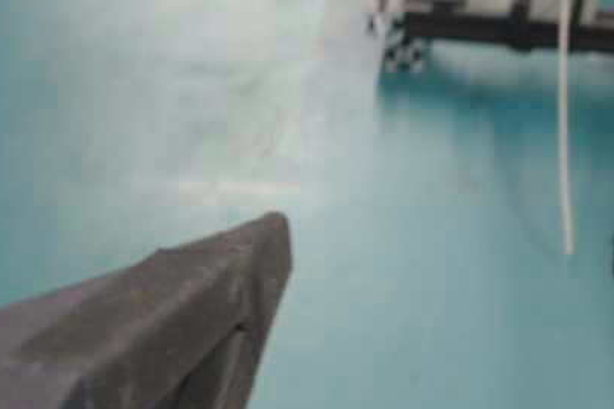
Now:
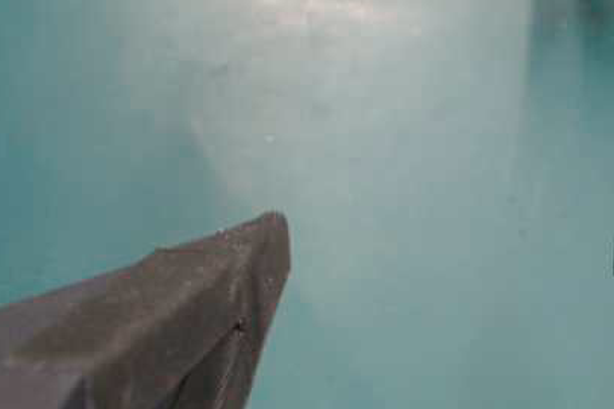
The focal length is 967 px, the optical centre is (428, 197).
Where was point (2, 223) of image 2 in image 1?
out of view
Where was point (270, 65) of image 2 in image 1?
hidden
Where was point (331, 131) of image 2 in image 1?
hidden
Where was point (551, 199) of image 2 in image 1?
[442, 345]
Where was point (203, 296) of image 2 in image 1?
on the gripper
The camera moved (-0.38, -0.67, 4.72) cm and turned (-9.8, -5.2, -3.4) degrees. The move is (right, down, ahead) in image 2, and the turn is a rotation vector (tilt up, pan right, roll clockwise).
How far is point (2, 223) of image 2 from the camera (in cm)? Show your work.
Match in image 1: out of view, so can't triangulate
Estimated depth ~ 31.9 cm
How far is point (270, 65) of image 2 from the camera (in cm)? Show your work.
Match in image 1: hidden, so can't triangulate
Estimated depth ~ 36.7 cm
